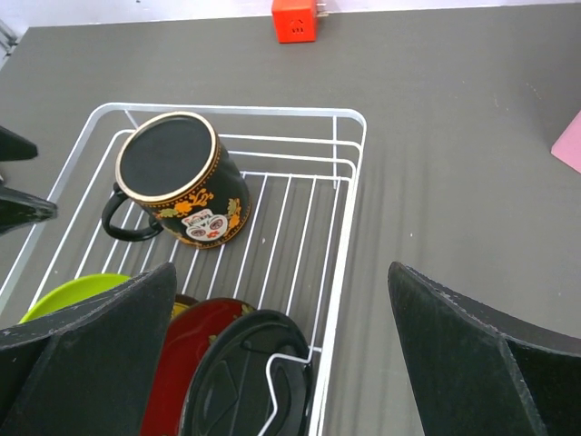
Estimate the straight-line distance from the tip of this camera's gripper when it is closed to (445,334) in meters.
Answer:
0.071

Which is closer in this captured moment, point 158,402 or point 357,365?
point 158,402

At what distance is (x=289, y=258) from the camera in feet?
1.336

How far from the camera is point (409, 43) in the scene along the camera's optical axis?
51.4cm

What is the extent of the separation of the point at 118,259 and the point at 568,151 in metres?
0.540

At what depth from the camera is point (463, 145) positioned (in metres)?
0.429

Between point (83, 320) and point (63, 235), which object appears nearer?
point (83, 320)

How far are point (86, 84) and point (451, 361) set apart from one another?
69.7 centimetres

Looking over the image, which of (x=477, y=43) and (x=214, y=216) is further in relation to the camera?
(x=477, y=43)

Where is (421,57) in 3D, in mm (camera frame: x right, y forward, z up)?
(185, 498, 230)

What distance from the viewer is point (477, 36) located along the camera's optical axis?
49.8 cm

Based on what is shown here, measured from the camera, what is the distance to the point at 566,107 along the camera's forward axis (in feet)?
1.401

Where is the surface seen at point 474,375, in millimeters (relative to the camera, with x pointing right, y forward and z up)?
(43, 81, -36)

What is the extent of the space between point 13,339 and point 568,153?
490mm

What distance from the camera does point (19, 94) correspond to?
2.045 ft

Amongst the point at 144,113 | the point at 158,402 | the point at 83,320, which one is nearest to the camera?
the point at 83,320

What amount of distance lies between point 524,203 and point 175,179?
367mm

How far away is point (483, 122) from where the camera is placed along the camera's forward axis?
17.24 inches

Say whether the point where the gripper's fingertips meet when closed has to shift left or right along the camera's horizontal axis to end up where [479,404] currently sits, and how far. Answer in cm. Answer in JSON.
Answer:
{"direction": "right", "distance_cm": 4.6}

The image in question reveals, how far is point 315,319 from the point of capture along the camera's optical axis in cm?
37.4

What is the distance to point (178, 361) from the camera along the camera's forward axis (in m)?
0.259

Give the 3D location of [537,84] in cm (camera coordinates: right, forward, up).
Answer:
(31.5, 44.7, 17.3)

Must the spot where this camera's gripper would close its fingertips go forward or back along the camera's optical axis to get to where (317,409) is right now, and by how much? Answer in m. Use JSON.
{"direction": "forward", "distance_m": 0.128}

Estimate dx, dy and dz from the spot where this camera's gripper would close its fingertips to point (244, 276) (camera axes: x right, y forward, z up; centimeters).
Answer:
(-4.9, 25.9, -4.3)

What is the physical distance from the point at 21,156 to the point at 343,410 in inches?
14.23

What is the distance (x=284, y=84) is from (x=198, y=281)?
308mm

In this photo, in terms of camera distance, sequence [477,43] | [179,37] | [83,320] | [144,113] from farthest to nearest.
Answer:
[179,37]
[144,113]
[477,43]
[83,320]
